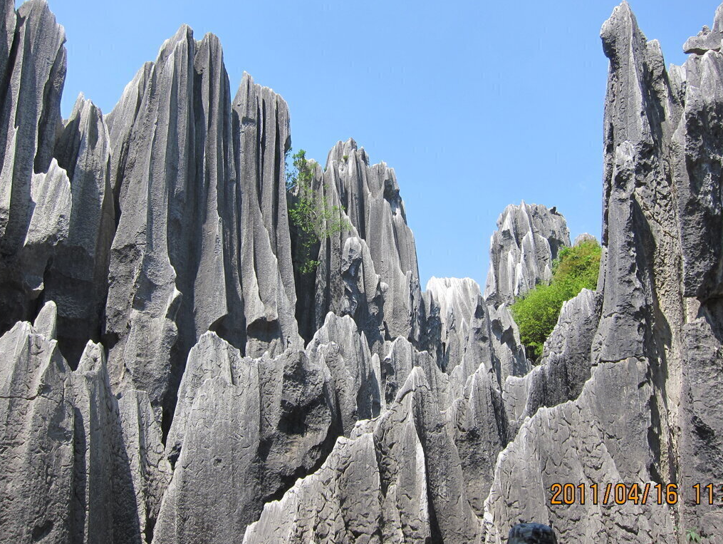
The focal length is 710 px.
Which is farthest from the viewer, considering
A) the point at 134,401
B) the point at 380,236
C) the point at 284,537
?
the point at 380,236

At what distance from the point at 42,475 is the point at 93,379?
146cm

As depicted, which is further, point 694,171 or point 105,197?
point 105,197

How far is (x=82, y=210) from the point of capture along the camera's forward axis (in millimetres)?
15938

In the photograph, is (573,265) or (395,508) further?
(573,265)

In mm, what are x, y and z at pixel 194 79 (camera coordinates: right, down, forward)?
(-4719, -5453, 20275)

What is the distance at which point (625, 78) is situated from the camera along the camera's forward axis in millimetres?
8248

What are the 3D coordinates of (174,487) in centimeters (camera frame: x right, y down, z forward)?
(-215, 247, 830)

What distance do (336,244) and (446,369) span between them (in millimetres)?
8066

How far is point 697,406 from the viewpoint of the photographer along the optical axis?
21.8ft

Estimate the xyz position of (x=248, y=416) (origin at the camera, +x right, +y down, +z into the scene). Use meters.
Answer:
(-1.41, 1.80, 8.95)

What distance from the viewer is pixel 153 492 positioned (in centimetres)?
895

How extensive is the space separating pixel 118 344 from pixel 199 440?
779 centimetres

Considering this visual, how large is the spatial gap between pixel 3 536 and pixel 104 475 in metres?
1.26

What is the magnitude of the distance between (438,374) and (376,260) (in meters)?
15.4

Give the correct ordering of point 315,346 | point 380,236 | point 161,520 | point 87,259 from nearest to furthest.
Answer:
point 161,520
point 315,346
point 87,259
point 380,236

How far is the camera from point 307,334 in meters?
24.2

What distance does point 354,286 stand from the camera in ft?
81.8

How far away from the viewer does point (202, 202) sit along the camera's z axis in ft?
62.6

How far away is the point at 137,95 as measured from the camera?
18.6 meters

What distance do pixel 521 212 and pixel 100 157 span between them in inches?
1205

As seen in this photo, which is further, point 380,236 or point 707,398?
point 380,236

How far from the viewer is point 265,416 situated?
29.9 feet
